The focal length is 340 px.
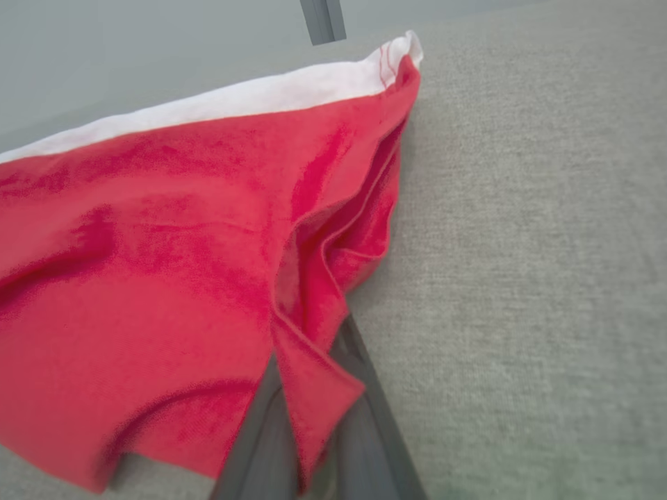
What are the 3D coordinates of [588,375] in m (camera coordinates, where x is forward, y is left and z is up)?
(0.079, -0.059, -0.029)

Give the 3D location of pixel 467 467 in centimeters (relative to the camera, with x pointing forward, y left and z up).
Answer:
(7.2, -2.9, -4.7)

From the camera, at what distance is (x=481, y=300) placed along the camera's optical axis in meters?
0.096

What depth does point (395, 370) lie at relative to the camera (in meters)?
0.088

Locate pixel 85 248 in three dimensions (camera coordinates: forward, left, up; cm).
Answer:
(13.0, 9.8, 0.1)

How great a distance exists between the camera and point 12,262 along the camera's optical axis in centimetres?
12.8

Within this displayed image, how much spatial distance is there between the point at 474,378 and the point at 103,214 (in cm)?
14.4

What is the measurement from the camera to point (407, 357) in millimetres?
90

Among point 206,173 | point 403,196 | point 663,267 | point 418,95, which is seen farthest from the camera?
point 418,95

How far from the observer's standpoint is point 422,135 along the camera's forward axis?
148 millimetres

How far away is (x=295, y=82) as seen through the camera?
0.558ft

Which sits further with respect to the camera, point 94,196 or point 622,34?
point 622,34

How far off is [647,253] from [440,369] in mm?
65

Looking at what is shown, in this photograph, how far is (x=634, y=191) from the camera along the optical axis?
0.355 ft

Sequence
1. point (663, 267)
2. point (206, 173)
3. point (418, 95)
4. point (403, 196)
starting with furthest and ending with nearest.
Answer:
1. point (418, 95)
2. point (206, 173)
3. point (403, 196)
4. point (663, 267)

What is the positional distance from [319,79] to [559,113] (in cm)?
10.2

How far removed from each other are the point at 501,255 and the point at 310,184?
2.71 inches

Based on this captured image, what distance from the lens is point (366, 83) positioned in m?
0.161

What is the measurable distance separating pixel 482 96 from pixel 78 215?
0.179m

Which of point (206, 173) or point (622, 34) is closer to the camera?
point (206, 173)

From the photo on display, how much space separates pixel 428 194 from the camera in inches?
4.95

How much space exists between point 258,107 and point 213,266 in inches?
3.44
